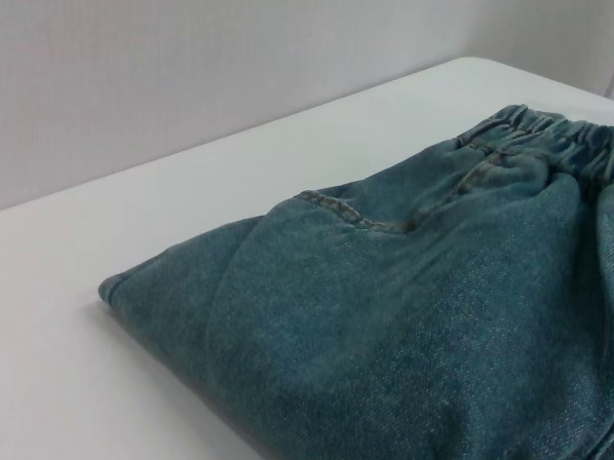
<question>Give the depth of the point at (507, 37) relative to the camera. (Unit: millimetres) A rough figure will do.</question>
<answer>729 mm</answer>
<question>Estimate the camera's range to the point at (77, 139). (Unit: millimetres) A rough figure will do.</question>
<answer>360 mm</answer>
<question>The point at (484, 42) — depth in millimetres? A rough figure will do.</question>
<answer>687 mm</answer>
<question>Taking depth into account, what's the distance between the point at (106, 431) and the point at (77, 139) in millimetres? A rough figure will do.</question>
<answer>183 mm</answer>
